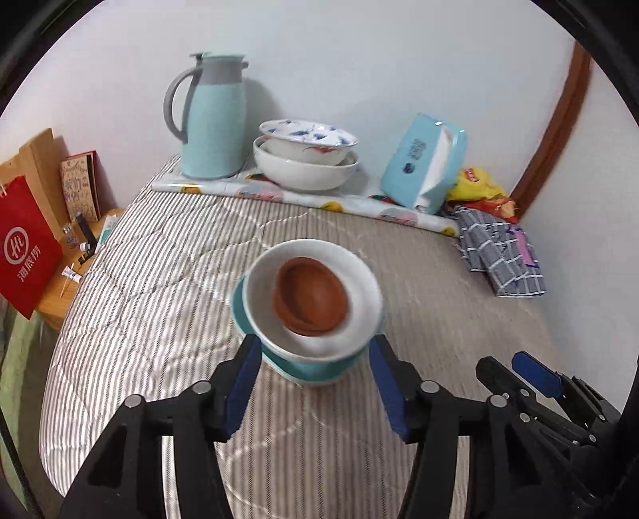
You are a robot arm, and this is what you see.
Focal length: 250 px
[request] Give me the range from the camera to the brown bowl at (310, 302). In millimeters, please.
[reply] About 226 mm
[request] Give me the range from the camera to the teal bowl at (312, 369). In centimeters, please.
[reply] About 20.6 cm
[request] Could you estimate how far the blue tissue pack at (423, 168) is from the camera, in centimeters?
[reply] About 39.7 cm
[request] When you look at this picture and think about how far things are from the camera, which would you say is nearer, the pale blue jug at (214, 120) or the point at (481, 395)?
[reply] The point at (481, 395)
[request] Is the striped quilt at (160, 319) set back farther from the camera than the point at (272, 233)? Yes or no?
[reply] No
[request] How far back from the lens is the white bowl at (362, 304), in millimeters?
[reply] About 231 mm
